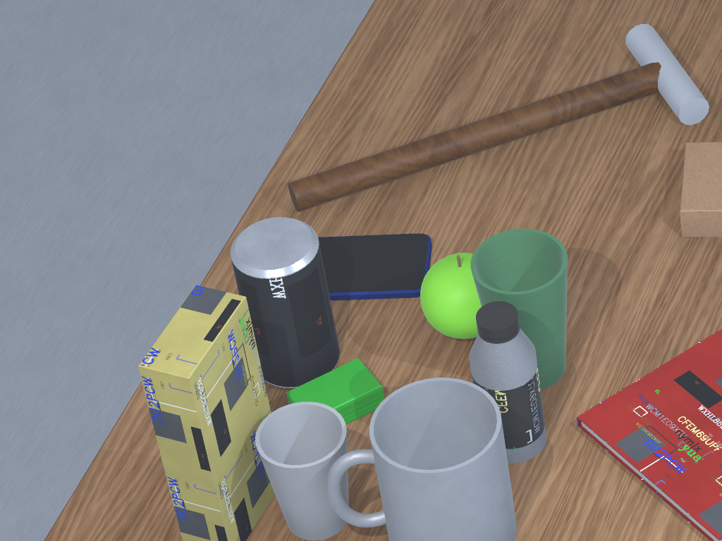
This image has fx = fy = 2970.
The mug at column 433, row 442 appears at a camera distance of 2.12 meters.
The depth of the can at column 286, row 300 is 2.18 meters.
Taking depth into account, the block at column 343, row 391 and the mug at column 433, row 442 are 0.12 meters apart.
From where the picture was taken, the block at column 343, row 391 is about 2.21 meters away.
From the look of it, the cup at column 530, row 288 is 2.21 meters from the camera.
The distance from the camera to the spot at column 312, row 181 is 2.38 meters.
